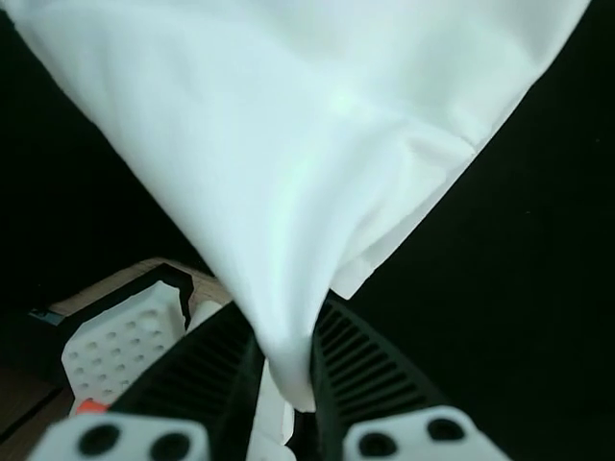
Checking: how far is pixel <477, 132> from my camera right now, in mm?
148

Is pixel <57, 168> out past 100 mm from the camera? Yes or no?
yes

How far from the camera would you say pixel <17, 130> is, in mm?
165

So how far away from us is pixel <499, 361> in this picture, in mm?
207

how far pixel <17, 130> from pixel <57, 168>
Measure in mm.
19

Is it pixel <352, 424> or pixel <534, 52> that's farther from the camera?
pixel <534, 52>

If I'm looking through this camera, how far away is pixel <427, 213>, in mm?
174

